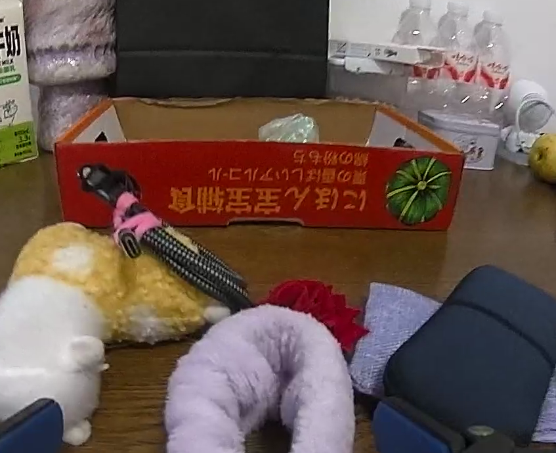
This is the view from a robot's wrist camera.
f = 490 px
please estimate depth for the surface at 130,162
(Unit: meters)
0.348 meters

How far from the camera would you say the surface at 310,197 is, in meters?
0.380 meters

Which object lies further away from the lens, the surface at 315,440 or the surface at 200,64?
the surface at 200,64

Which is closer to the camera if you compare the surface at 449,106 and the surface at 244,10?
the surface at 244,10

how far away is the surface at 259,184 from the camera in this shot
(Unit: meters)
0.370 meters

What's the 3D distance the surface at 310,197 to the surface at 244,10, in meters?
0.293 meters

